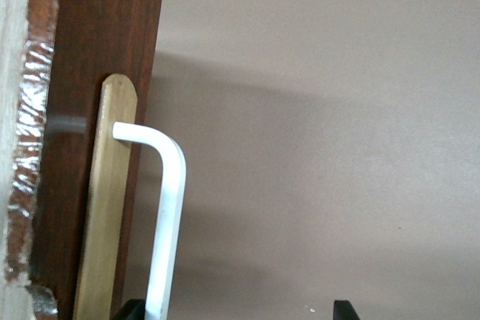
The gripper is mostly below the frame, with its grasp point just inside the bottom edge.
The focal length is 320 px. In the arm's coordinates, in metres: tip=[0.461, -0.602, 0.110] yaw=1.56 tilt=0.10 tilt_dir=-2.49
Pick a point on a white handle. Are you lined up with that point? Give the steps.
White handle: at (165, 235)
Going straight down, the gripper lands at: (256, 265)
Offset right in the image ≈ -0.028 m
Offset up in the image ≈ 0.047 m
Image right, in the arm's axes = (cos(yaw), sin(yaw)) = (cos(1.56), sin(1.56)) = (0.011, 1.000)
Image up, in the arm's axes = (-sin(yaw), cos(yaw)) = (-1.000, 0.011)
Move = offset right * image right + offset up * image up = -0.028 * (0.011, 1.000) + 0.047 * (-1.000, 0.011) = (-0.047, -0.027) m
New position = tip + move = (0.461, -0.602) + (-0.047, -0.027) = (0.414, -0.629) m
Length of the move = sqrt((-0.047)^2 + (-0.027)^2) = 0.054 m
Lined up (within 0.02 m)? 0.054 >= 0.02, so no
